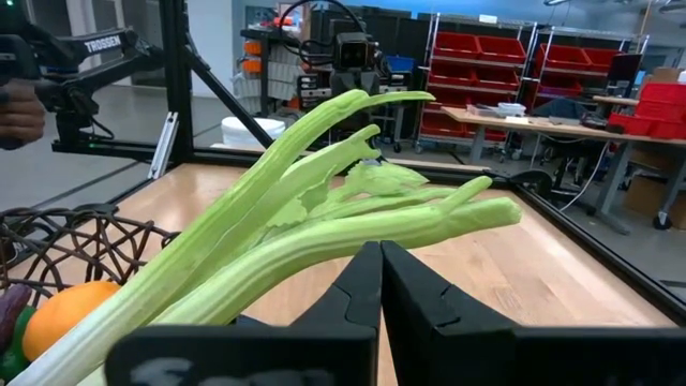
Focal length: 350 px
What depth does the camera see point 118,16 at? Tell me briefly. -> That's 203.3 inches.
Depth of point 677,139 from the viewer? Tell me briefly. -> It's 92.8 inches away.
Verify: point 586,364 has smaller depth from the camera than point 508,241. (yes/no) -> Yes
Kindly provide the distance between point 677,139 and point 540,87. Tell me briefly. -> They're about 84.7 inches apart.
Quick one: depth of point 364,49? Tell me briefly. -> Somewhere near 21.4 inches.
